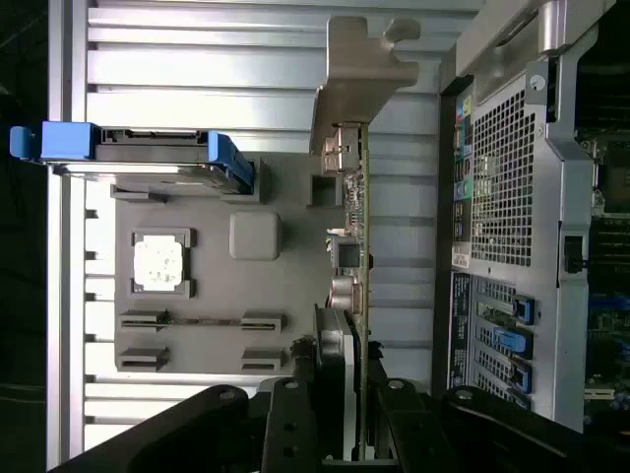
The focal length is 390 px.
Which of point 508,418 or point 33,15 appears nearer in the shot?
point 508,418

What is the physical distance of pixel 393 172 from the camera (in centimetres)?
36.6

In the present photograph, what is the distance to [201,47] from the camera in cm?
36.5

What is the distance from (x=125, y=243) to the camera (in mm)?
359

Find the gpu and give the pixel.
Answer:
[360, 227]

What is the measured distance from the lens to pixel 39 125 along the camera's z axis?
3.936 ft

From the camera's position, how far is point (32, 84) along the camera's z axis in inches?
46.90

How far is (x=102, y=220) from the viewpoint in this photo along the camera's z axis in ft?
1.21

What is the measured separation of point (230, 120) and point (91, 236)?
0.570ft

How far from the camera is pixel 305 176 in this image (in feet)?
1.19

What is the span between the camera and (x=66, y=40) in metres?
0.37

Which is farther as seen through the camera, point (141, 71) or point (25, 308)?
point (25, 308)

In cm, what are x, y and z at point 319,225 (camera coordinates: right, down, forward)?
(0.5, -1.5, 36.5)

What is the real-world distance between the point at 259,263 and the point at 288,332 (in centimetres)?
7.1

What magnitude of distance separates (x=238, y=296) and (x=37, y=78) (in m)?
1.27

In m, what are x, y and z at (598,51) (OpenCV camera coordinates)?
(0.229, -0.152, 0.308)

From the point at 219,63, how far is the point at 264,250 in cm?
23.2

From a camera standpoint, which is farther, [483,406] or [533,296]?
[533,296]
